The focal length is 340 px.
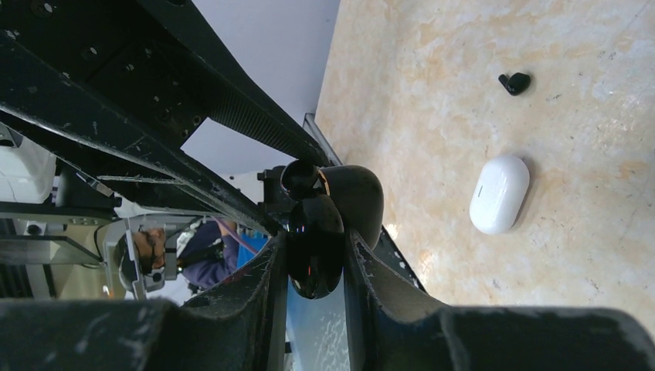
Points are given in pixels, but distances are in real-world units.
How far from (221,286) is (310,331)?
0.69m

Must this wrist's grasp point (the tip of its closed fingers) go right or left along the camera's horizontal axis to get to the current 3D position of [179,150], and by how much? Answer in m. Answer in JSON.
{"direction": "left", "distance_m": 0.046}

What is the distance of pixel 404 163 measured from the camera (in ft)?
1.39

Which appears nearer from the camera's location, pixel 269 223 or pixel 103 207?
pixel 269 223

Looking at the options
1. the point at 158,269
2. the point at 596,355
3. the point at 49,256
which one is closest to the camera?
the point at 596,355

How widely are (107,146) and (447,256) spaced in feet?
1.05

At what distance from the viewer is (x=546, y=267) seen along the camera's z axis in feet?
0.81

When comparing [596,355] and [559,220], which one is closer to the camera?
[596,355]

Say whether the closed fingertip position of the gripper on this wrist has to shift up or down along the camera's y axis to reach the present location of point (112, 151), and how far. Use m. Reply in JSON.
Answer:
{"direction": "up", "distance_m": 0.032}

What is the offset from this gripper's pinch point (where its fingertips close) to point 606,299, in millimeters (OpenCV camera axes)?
(180, 50, 60)

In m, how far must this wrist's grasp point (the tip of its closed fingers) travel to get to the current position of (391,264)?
0.31

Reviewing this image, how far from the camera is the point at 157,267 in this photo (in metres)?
0.89

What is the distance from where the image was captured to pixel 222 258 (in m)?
1.45

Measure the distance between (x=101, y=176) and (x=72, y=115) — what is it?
0.04 metres

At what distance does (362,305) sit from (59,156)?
0.415 ft

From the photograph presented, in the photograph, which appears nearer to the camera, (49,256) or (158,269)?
(49,256)

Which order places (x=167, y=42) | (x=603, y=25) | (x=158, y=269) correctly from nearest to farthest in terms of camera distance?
(x=167, y=42)
(x=603, y=25)
(x=158, y=269)

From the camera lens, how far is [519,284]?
0.871ft

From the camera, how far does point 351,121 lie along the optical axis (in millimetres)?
579

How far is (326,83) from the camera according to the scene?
2.301ft

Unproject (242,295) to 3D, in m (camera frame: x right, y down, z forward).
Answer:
(-0.019, 0.025, 0.076)

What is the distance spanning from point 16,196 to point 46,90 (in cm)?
35.5

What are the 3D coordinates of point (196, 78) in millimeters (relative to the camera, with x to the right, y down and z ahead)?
(-51, -43, 130)

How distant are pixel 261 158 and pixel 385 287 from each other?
0.79 meters

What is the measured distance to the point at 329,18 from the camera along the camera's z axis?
0.70 m

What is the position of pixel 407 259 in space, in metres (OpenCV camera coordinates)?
(0.098, 0.088, 0.409)

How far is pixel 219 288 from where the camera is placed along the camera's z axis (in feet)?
0.27
